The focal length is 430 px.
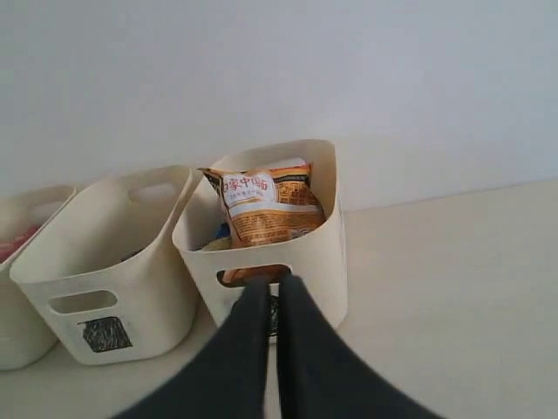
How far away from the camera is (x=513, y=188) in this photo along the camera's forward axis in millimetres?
640

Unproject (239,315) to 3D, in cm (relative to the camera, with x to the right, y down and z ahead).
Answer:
(-0.8, 2.7, 9.2)

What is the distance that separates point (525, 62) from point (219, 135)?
16.39 inches

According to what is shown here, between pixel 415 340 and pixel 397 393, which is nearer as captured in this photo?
pixel 397 393

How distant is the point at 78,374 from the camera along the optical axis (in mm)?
521

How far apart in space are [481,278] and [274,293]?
0.469 m

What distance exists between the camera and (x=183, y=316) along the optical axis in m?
0.519

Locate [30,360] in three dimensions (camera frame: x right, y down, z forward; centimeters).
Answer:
(-31.3, 21.6, 55.1)

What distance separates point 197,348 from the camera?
509 millimetres

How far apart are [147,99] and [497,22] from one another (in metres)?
0.465

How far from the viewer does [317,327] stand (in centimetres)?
8.8

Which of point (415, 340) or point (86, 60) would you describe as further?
point (86, 60)

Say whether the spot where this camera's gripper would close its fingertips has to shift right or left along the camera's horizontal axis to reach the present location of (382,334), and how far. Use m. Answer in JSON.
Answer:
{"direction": "right", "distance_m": 0.113}

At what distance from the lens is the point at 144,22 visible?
55.7cm

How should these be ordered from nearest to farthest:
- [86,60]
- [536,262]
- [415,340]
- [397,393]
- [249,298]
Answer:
[397,393] → [249,298] → [415,340] → [536,262] → [86,60]

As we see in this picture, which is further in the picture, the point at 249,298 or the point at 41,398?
the point at 41,398

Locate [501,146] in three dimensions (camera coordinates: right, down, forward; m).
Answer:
(0.316, -0.063, 0.611)

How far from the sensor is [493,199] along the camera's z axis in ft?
2.057

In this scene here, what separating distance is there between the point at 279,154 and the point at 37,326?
1.265ft

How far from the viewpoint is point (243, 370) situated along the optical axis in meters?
0.072

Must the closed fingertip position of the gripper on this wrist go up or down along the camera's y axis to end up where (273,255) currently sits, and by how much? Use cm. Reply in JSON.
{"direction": "down", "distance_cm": 2.9}

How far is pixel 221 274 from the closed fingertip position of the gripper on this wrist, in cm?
32.7

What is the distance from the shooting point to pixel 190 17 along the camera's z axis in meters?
0.550

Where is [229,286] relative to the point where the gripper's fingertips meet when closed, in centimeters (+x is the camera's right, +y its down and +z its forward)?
(-4.8, 6.6, 32.1)

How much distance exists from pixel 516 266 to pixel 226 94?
1.393 ft

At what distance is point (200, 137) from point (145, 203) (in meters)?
0.147

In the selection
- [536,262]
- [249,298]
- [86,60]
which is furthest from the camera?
[86,60]
